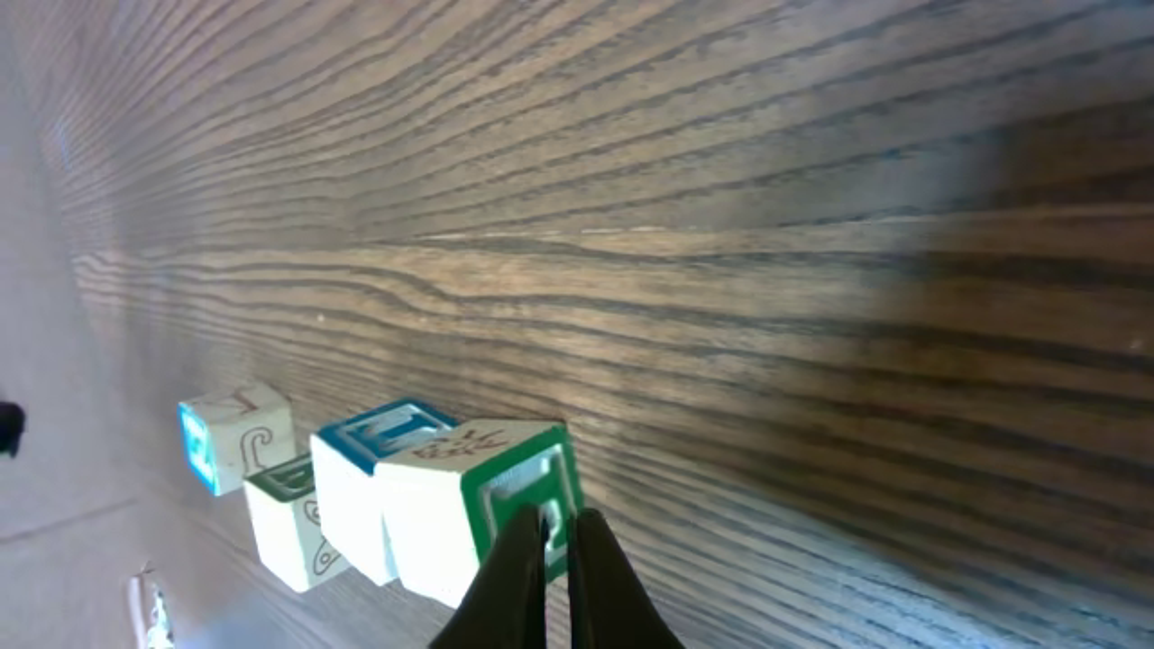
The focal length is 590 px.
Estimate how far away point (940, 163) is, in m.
0.073
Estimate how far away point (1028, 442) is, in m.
0.073
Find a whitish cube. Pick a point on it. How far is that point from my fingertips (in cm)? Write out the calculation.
Where the fingertips would meet: at (570, 537), depth ≈ 9.5 cm
Whitish cube: at (458, 484), depth ≈ 10.4 cm
Ahead = object depth - fingertip depth = 10.4 - 9.5 = 0.9 cm
Right of the fingertips ≈ -2.0 cm
Down from the fingertips ≈ -0.6 cm
Distance = √(ahead² + right² + down²) = √(0.9² + (-2.0)² + (-0.6)²) = 2.3 cm
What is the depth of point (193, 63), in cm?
22.1
